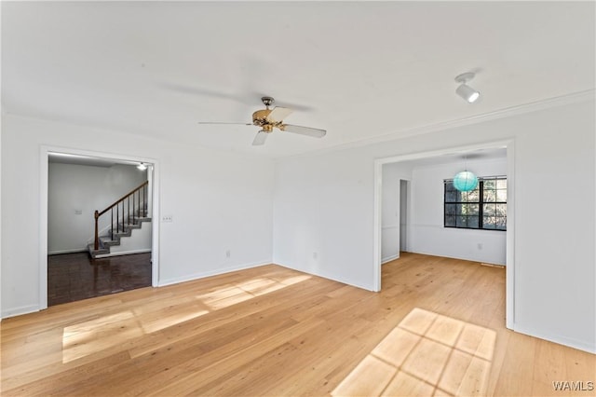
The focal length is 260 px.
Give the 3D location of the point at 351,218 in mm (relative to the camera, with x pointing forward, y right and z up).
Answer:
(4406, 913, -341)

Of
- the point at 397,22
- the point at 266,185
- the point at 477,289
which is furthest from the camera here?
the point at 266,185

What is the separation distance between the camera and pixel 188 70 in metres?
2.03

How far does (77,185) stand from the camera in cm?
717

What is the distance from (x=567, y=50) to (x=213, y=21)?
235cm

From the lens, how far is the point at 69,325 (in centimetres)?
289

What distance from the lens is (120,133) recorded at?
3854 millimetres

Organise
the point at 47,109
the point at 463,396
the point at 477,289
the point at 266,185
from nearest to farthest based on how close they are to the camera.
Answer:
1. the point at 463,396
2. the point at 47,109
3. the point at 477,289
4. the point at 266,185

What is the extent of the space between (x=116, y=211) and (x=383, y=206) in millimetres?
7533

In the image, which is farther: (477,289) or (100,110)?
(477,289)

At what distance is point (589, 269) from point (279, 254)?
4.59 metres

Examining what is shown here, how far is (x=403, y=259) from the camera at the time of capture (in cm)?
625

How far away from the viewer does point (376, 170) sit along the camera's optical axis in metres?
4.07

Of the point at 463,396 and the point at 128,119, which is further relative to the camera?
the point at 128,119

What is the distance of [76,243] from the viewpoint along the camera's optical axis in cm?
711

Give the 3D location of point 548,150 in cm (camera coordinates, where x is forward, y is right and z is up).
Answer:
(262, 255, 49)

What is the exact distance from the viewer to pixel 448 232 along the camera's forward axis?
6477 mm

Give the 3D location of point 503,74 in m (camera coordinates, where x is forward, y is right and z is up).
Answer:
(2.07, 1.65, 1.00)

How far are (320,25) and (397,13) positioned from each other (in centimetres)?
42

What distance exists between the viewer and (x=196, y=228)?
15.4 ft

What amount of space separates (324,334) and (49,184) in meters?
8.13

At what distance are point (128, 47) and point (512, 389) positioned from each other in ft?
12.0

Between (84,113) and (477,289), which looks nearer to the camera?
(84,113)
